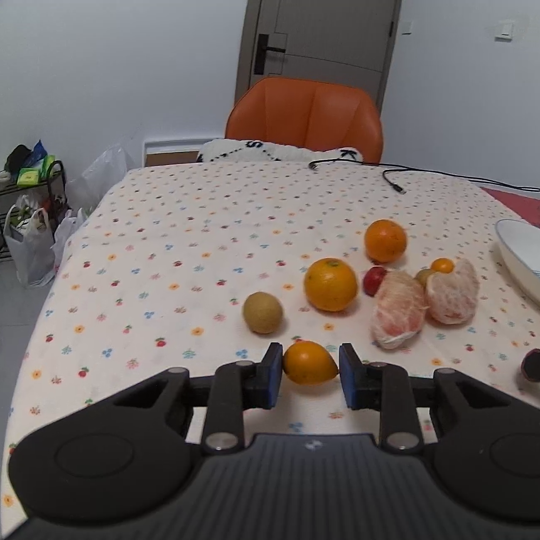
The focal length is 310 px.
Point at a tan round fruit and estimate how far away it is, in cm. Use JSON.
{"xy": [261, 310], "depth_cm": 19.0}
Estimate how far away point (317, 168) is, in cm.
51.8
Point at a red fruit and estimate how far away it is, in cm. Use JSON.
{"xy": [372, 280], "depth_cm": 24.2}
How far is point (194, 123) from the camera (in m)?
1.429
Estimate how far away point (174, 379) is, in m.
0.089
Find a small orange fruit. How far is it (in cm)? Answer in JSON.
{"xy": [307, 360], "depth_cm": 14.6}
